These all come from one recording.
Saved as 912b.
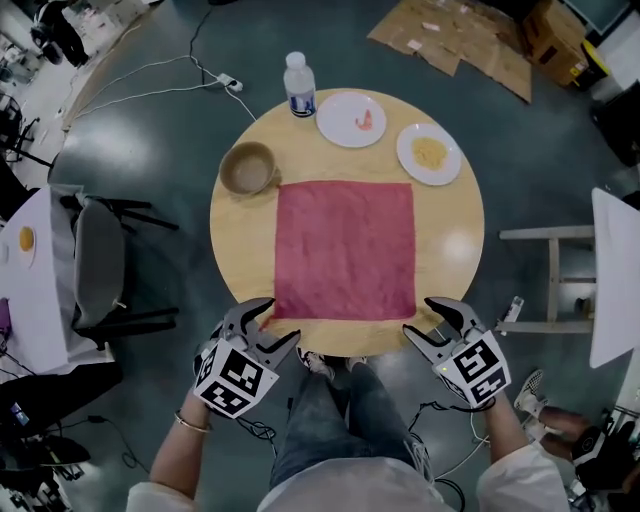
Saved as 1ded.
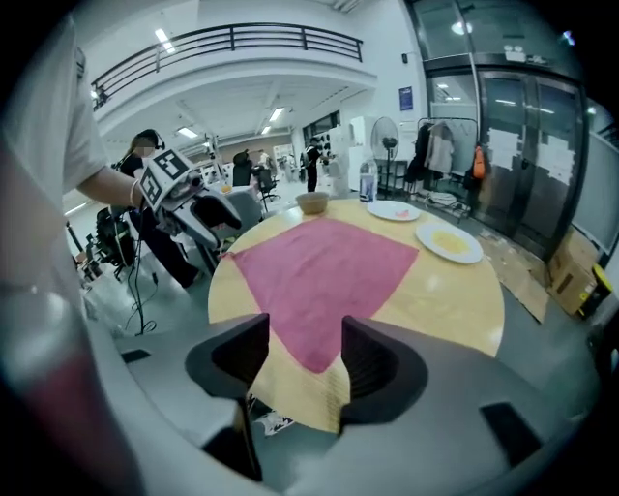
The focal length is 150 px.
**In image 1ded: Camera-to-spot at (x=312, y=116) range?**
4333 millimetres

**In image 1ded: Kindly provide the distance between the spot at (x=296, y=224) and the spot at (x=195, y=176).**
271 millimetres

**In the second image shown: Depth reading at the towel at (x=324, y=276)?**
229 millimetres

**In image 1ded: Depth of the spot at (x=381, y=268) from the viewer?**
223 millimetres

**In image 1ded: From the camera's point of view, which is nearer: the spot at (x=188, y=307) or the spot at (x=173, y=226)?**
the spot at (x=173, y=226)

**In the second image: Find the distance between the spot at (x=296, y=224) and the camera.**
411 millimetres

